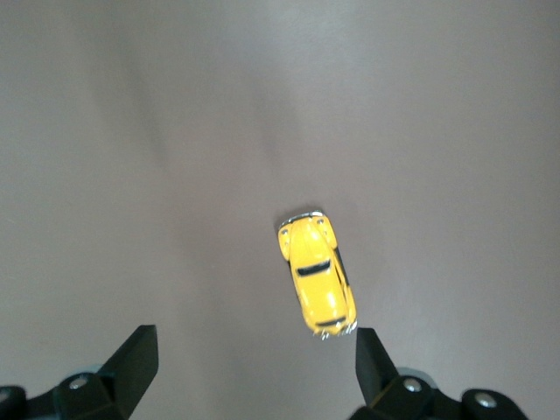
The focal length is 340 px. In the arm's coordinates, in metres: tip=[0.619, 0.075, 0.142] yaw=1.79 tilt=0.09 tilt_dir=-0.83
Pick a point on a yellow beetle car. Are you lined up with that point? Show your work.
Yellow beetle car: pixel (306, 235)
Where the gripper would land: (281, 252)
Error right in the picture ≈ 0.022 m
Error up in the picture ≈ 0.023 m
Picture right, in the arm's axes = (cos(yaw), sin(yaw)) = (cos(1.79), sin(1.79)) = (-0.217, 0.976)
Picture up, in the arm's axes = (-sin(yaw), cos(yaw)) = (-0.976, -0.217)
Move = error right × picture right + error up × picture up = 0.022 × (-0.217, 0.976) + 0.023 × (-0.976, -0.217) = (-0.027, 0.016) m
Goal = tip + move = (0.619, 0.075) + (-0.027, 0.016) = (0.592, 0.091) m
Length of the move = √((-0.027)² + 0.016²) = 0.031 m
Lined up (within 0.02 m)? 0.031 ≥ 0.02, so no
